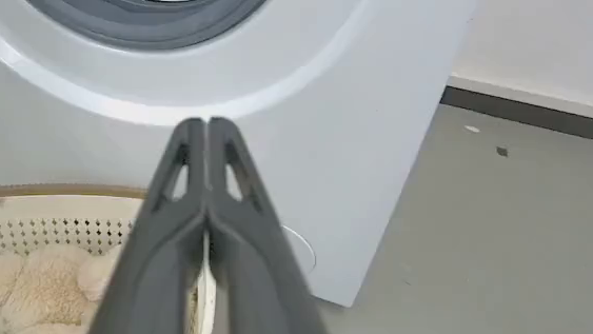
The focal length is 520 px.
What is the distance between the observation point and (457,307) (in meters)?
0.74

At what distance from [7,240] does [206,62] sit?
315 millimetres

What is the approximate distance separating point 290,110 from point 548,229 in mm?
557

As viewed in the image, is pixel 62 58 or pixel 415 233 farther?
pixel 415 233

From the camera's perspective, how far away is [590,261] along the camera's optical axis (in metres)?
0.83

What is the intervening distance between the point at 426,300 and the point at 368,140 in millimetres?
331

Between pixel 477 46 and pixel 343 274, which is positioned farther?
pixel 477 46

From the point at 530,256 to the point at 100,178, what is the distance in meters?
0.61

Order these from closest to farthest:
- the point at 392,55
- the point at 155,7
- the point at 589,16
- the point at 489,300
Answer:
the point at 392,55
the point at 155,7
the point at 489,300
the point at 589,16

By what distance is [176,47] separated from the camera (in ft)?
1.58

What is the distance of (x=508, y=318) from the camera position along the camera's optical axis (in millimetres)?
739

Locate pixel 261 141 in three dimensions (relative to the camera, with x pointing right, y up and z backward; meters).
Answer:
(-0.034, 0.024, -0.511)

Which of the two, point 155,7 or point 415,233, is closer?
point 155,7

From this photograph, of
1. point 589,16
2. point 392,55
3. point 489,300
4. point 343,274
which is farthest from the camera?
point 589,16

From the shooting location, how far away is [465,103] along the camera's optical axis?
3.373ft

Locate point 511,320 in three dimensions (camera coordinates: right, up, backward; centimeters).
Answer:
(26.8, -19.3, -73.7)

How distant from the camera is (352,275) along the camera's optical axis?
2.034ft

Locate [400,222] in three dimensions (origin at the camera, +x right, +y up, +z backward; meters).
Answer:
(0.150, -0.081, -0.822)

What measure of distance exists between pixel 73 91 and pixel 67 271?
19.2 cm

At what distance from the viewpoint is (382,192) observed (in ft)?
1.72

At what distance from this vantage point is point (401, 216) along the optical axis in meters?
0.83

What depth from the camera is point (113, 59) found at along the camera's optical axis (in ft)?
1.65

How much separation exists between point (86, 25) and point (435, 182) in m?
0.62
